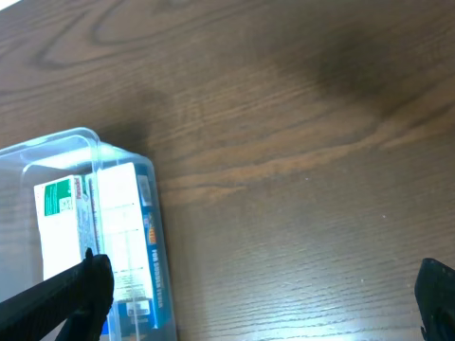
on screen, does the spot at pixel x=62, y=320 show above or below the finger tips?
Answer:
The spot at pixel x=62, y=320 appears below the finger tips in the 2D image.
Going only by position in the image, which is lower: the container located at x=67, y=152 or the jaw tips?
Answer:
The jaw tips are lower in the image.
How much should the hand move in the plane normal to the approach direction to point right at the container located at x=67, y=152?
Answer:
You'd move 193 millimetres to the left and 38 millimetres down.
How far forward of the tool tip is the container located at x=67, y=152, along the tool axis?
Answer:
Roughly 205 millimetres ahead of the tips.
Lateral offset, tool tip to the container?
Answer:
Approximately 193 millimetres to the left.
